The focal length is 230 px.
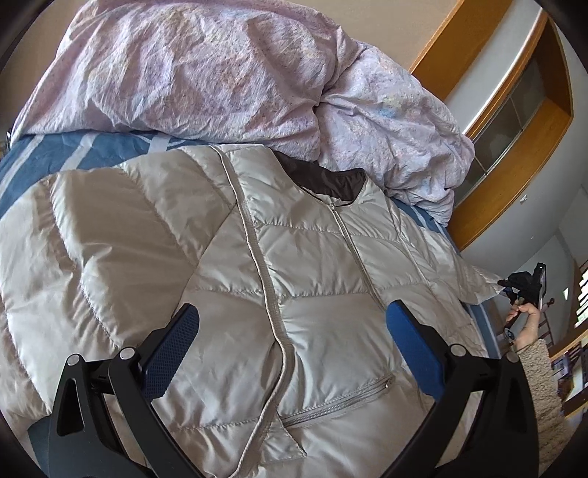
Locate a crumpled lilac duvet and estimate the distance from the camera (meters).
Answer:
(228,74), 0.250 meters

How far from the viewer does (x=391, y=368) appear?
0.571 feet

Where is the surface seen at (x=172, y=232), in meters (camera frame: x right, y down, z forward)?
(-0.108, -0.005, 0.181)

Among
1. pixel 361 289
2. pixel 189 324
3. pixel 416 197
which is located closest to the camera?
pixel 189 324

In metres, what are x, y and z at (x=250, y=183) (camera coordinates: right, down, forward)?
(-0.053, -0.067, 0.269)

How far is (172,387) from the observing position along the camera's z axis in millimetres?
102

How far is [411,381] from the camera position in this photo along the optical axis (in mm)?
177

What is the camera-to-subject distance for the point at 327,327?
6.75 inches

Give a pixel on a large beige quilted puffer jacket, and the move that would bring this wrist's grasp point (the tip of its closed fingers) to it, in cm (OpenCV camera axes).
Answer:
(312,279), offset (1.9, 0.6, 8.7)

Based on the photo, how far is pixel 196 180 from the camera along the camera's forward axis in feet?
0.746

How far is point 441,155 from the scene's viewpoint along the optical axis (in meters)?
0.464

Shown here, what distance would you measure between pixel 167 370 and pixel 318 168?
36.0 centimetres

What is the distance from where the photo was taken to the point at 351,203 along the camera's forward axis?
0.384m

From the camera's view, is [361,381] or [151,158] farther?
[151,158]

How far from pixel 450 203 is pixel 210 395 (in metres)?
0.796

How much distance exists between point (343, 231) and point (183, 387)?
27.1 cm

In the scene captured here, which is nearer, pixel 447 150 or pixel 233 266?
pixel 233 266

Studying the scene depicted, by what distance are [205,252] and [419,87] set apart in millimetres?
520

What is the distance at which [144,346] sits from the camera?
0.065 m
